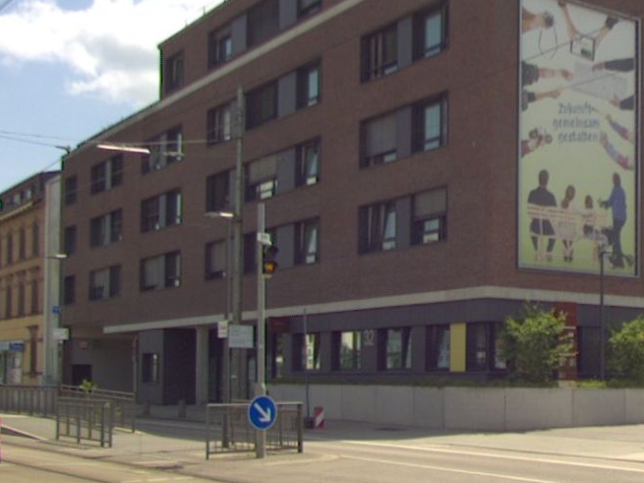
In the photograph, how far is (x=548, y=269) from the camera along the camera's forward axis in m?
29.3

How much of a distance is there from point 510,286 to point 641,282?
537cm

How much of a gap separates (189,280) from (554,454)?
93.7 feet

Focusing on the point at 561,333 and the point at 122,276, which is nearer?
the point at 561,333

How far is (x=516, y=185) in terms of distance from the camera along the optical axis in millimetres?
29072

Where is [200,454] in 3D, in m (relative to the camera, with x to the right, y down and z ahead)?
(-2.32, 3.99, 19.04)

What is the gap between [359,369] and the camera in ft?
110

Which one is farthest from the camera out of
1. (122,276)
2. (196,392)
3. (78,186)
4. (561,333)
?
(78,186)

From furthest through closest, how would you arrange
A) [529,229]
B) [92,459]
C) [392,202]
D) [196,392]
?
[196,392] > [392,202] > [529,229] > [92,459]

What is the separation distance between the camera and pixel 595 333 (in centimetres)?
2846

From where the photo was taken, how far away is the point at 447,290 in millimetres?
29653

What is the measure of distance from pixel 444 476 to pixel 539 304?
14455 millimetres

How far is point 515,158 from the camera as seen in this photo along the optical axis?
29.2 metres

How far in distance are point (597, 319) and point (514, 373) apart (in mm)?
4516

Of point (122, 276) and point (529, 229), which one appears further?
point (122, 276)

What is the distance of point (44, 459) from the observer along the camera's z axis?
1881cm

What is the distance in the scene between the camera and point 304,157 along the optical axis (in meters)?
38.8

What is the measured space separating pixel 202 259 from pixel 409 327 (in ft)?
52.5

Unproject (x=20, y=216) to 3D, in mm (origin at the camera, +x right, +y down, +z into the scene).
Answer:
(-20007, -1413, 70069)

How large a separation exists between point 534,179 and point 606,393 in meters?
6.72

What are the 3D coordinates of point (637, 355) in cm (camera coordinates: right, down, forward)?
(943, 326, 2826)

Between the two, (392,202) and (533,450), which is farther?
(392,202)

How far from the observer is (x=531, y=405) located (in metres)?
26.4
